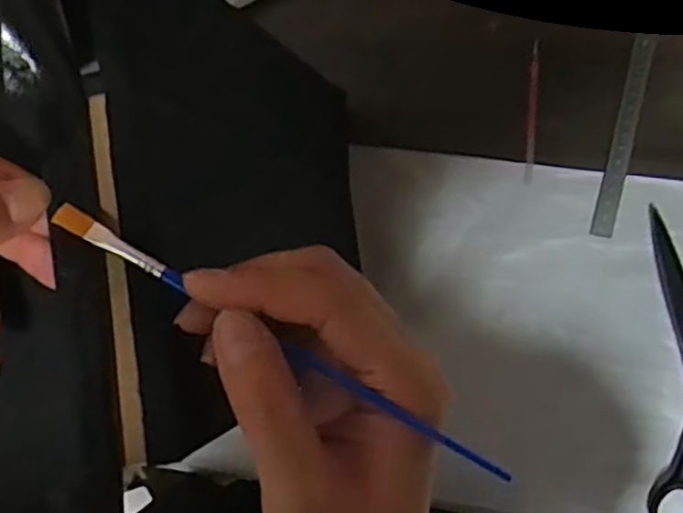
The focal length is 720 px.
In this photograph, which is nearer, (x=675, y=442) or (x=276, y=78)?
(x=675, y=442)

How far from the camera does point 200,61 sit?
57.6 centimetres

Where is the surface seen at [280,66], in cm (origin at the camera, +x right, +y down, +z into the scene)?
(-4.8, -14.9, 56.8)

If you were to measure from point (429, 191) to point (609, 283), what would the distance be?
0.15 m

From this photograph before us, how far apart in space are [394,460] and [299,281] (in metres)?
0.06

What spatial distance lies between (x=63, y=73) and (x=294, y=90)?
1.117ft

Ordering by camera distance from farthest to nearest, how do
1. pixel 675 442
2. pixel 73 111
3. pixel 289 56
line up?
pixel 289 56
pixel 675 442
pixel 73 111

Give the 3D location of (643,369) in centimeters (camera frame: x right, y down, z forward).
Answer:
(21.6, 8.1, 51.8)

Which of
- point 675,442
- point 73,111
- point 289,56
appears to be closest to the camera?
point 73,111

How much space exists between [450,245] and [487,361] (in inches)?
3.54

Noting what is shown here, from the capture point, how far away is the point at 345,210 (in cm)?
56.6

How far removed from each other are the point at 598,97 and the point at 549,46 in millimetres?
52

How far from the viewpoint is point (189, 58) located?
0.58 metres

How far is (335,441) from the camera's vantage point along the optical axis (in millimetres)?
233

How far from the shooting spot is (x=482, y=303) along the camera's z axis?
21.22 inches

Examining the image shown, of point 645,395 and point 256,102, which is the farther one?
point 256,102

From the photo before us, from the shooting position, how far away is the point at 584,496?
0.53 meters

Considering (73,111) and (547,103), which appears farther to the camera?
(547,103)

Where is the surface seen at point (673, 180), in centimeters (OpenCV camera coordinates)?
(23.7, -5.5, 51.6)

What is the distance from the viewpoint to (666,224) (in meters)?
0.51

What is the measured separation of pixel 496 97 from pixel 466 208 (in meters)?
0.09

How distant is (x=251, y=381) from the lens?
21.7 cm

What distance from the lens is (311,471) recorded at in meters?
0.21
